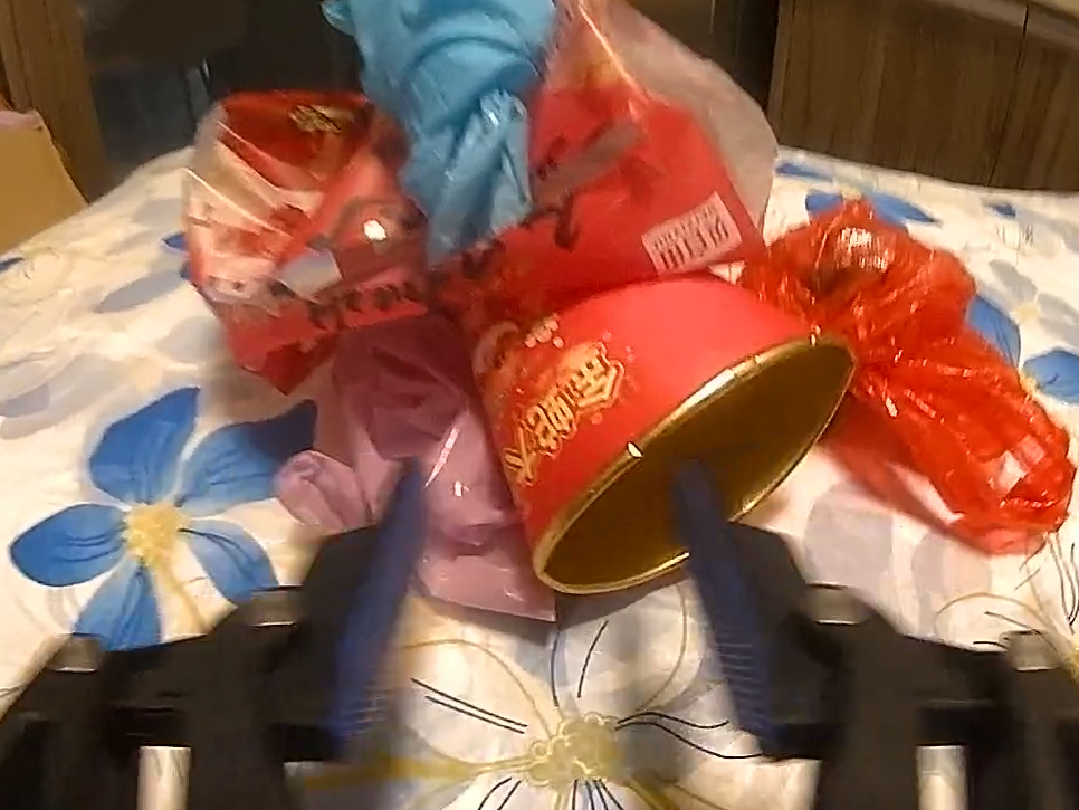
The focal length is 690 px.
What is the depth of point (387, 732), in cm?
12.4
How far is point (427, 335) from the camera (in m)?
0.177
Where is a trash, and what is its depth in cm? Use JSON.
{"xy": [486, 207], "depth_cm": 13.8}
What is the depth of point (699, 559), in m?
0.098
